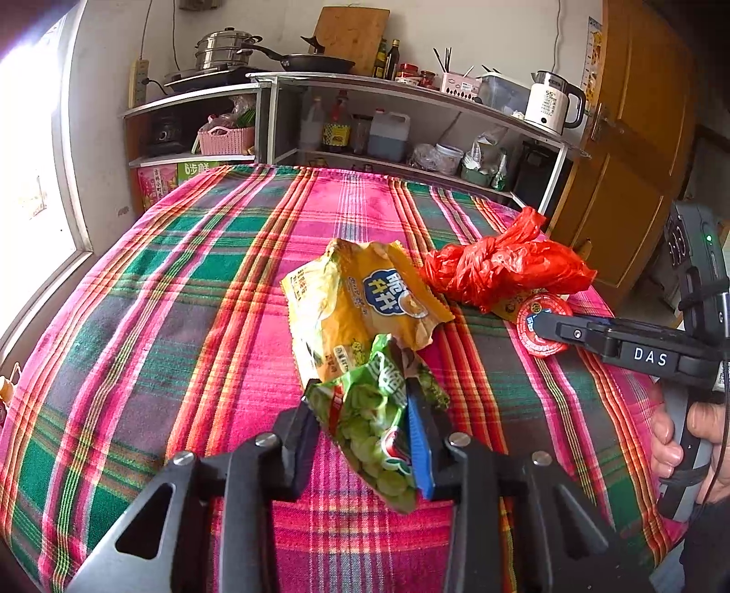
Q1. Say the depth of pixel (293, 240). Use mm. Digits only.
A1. 244

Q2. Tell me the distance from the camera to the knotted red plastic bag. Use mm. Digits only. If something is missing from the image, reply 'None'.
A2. 165

